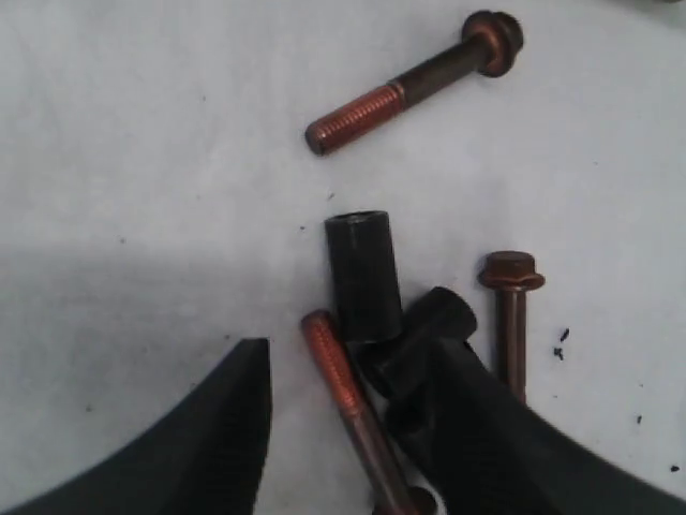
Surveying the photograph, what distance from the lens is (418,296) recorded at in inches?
6.49

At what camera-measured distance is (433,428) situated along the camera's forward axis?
11.2 cm

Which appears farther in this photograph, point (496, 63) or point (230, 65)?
point (496, 63)

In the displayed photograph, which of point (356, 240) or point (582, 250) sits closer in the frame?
point (356, 240)

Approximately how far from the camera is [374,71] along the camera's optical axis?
154 mm

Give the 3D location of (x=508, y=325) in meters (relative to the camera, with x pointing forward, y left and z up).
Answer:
(0.171, -0.053, -0.029)

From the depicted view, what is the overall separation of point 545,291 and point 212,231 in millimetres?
122

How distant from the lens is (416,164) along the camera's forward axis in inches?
6.38

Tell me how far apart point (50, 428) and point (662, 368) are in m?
0.229

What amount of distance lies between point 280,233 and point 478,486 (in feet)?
0.265

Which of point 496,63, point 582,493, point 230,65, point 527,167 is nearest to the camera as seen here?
point 582,493

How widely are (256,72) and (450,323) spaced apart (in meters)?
0.086

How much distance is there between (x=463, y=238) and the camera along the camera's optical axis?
172mm

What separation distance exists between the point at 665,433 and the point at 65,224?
246 mm

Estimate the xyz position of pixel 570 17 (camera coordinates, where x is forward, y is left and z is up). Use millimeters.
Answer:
(191, -81, 78)

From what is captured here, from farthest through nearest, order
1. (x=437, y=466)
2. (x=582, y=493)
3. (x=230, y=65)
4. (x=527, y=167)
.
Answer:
(x=527, y=167)
(x=230, y=65)
(x=437, y=466)
(x=582, y=493)

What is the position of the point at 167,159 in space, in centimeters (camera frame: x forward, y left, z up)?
(12.7, 4.2, 1.8)

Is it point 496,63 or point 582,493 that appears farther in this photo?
point 496,63

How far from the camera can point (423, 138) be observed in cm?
16.3

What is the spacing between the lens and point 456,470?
0.317 feet

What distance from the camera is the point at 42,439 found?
118 millimetres

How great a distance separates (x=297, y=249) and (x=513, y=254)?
0.072m

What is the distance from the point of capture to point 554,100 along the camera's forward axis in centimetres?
18.9
